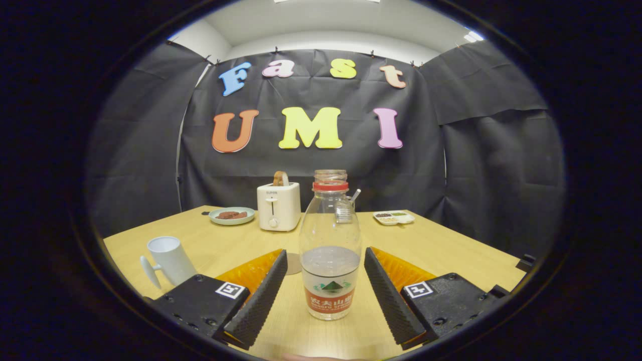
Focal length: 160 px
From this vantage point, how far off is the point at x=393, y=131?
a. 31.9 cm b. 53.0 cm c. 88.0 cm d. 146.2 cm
c

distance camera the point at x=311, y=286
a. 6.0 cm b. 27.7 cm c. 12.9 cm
c

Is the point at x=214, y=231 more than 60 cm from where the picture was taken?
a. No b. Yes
a

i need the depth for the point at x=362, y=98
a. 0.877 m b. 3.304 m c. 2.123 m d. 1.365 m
a

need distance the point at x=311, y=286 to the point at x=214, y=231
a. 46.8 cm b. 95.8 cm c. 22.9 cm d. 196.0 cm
a

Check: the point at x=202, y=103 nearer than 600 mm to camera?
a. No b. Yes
a

